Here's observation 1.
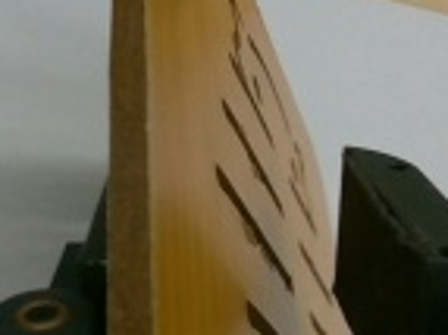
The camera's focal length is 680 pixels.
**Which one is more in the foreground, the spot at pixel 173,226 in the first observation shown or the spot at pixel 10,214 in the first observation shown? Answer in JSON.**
{"answer": "spot at pixel 173,226 in the first observation shown"}

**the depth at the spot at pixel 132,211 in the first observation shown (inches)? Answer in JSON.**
{"answer_in": 2.5}

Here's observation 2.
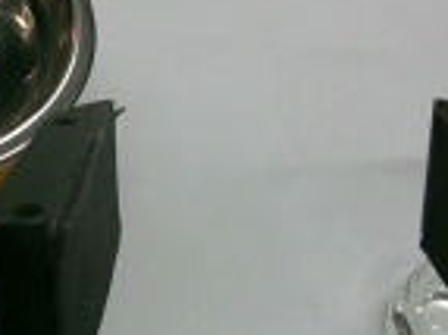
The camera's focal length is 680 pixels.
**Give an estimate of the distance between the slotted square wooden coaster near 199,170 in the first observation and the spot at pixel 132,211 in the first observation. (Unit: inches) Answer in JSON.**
{"answer_in": 0.6}

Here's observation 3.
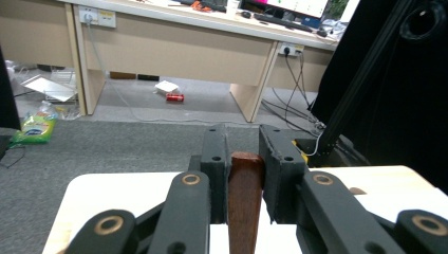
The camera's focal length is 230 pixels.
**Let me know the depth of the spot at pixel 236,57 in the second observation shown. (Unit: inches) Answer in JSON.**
{"answer_in": 12.3}

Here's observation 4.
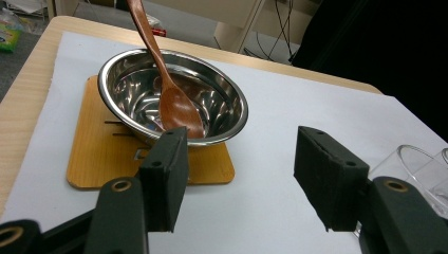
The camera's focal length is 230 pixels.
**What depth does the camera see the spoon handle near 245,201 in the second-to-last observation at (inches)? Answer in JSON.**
{"answer_in": 3.9}

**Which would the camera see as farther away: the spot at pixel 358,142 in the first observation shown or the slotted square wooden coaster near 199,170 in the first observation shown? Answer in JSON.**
{"answer": "spot at pixel 358,142 in the first observation shown"}

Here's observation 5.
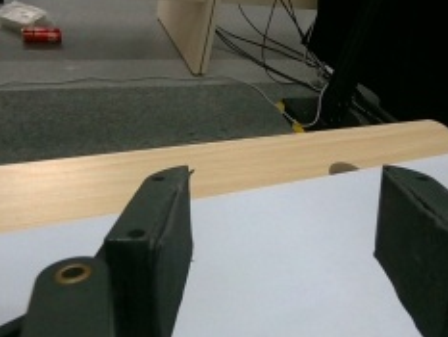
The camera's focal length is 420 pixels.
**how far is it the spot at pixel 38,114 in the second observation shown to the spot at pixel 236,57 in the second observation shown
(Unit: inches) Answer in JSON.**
{"answer_in": 5.7}

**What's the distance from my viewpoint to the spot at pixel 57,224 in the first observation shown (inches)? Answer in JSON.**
{"answer_in": 6.9}

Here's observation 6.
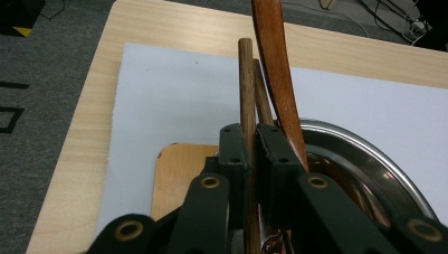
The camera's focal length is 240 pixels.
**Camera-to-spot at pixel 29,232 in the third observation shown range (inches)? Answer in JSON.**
{"answer_in": 34.6}

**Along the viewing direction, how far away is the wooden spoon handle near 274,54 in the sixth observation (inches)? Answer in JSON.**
{"answer_in": 4.4}

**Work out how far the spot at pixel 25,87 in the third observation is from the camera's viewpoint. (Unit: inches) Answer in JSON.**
{"answer_in": 61.7}

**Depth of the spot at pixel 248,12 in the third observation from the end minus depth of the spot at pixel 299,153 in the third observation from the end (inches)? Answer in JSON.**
{"answer_in": 60.8}

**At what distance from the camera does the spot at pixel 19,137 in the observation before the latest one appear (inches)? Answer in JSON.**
{"answer_in": 53.4}

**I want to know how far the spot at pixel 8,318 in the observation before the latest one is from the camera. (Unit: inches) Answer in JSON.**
{"answer_in": 10.9}

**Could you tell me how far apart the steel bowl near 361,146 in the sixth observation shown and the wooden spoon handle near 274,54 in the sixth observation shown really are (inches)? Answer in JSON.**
{"answer_in": 3.0}

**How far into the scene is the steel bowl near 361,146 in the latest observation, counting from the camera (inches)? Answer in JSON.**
{"answer_in": 5.4}

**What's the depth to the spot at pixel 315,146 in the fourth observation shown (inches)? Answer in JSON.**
{"answer_in": 3.3}

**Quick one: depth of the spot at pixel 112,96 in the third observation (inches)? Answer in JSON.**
{"answer_in": 71.4}

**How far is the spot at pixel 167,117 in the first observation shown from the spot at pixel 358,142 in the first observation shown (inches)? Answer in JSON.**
{"answer_in": 6.7}

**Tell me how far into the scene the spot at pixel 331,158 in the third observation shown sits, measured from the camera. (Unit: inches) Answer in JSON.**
{"answer_in": 67.3}

